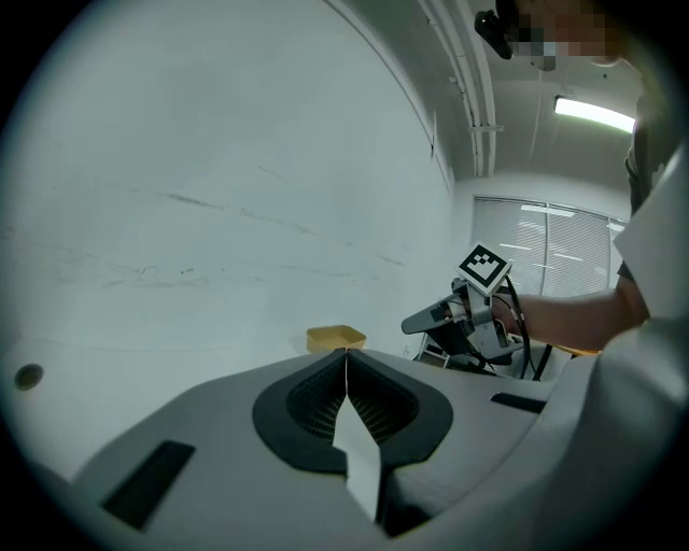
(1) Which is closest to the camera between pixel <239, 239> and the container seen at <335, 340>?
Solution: pixel <239, 239>
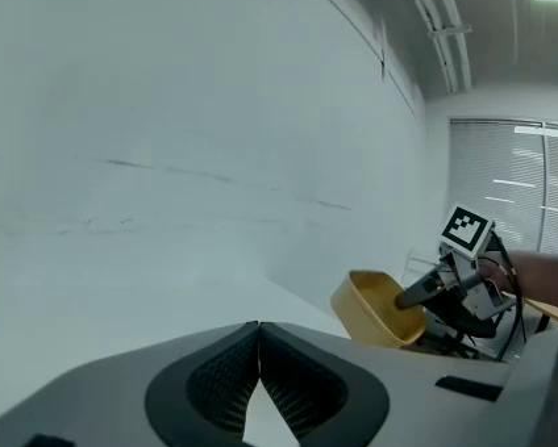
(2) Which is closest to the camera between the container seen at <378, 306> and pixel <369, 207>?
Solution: the container seen at <378, 306>
